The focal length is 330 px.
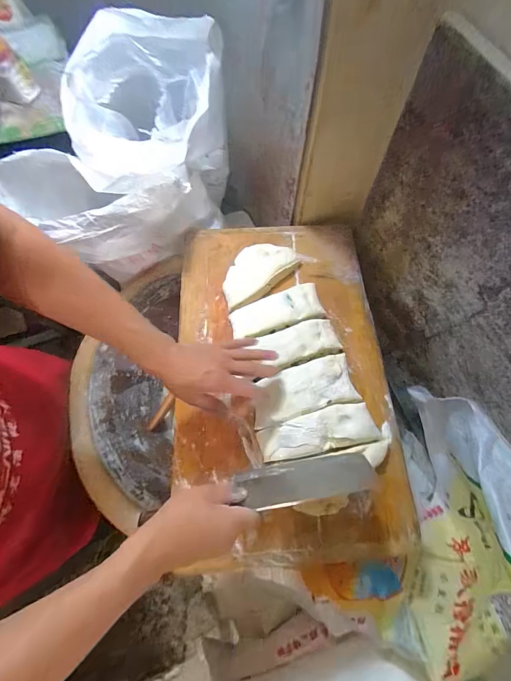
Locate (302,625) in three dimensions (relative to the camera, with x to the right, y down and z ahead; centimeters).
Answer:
(10.0, 57.3, 71.6)

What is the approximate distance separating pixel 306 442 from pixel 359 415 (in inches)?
4.25

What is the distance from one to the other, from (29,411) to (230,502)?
0.957ft

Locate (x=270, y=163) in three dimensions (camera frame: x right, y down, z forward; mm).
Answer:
(39, -459, 805)

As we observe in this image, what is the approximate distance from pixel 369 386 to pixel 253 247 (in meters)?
0.37

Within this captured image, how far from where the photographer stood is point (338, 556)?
0.54 m

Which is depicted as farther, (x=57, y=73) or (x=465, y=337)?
(x=57, y=73)

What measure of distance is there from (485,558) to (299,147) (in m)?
0.84

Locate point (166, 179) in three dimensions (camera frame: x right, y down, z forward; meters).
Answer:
(-0.154, -0.283, 0.559)

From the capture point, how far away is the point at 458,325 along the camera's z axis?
0.54m

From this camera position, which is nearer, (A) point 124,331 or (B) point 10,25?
(A) point 124,331

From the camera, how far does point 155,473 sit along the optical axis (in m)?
0.73

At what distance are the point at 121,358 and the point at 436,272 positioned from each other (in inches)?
26.46

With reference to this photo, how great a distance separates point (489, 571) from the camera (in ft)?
1.97

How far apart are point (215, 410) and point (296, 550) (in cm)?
26.0

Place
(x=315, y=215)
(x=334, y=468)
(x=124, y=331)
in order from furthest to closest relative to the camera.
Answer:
(x=315, y=215) → (x=334, y=468) → (x=124, y=331)

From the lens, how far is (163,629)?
1211 millimetres

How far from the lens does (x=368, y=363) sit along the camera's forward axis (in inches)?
25.19

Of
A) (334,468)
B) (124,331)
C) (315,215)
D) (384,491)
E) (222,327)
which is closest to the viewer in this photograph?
(124,331)

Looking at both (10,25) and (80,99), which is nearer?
(80,99)

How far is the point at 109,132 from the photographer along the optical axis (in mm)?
629

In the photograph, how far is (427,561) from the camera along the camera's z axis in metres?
0.66

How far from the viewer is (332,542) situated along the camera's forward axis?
547 mm
